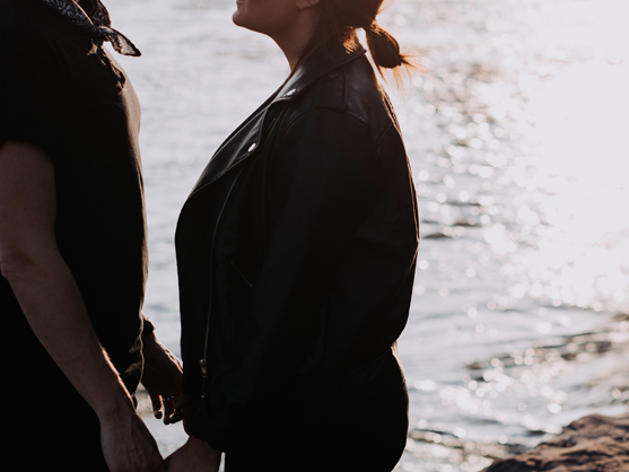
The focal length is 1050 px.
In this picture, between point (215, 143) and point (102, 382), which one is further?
point (215, 143)

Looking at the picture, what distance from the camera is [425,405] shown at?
799 cm

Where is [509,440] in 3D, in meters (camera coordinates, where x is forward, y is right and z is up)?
(7.42, 1.36, -1.42)

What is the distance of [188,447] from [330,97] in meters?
0.89

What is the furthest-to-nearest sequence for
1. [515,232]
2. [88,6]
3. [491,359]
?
[515,232], [491,359], [88,6]

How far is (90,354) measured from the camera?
243 cm

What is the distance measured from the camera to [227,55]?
27291mm

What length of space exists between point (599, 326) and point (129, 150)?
8.00m

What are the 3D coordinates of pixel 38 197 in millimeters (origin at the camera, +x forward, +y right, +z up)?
(2357, -623, 89)

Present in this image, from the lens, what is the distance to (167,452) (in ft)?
23.3

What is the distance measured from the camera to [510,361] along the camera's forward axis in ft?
29.3

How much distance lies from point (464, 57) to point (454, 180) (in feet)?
41.7

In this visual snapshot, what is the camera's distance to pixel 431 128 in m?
19.3

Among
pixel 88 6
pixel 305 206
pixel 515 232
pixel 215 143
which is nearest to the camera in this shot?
pixel 305 206

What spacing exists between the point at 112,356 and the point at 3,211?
0.51m

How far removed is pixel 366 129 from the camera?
7.70 ft

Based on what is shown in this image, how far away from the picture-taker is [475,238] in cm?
1274

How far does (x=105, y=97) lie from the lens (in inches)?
97.7

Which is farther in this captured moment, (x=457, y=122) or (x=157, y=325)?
(x=457, y=122)

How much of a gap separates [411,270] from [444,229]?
10.7 meters

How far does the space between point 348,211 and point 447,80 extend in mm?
22269

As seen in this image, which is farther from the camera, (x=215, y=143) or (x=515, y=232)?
(x=215, y=143)

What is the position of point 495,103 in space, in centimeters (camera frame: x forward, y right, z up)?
(2182, 378, 278)
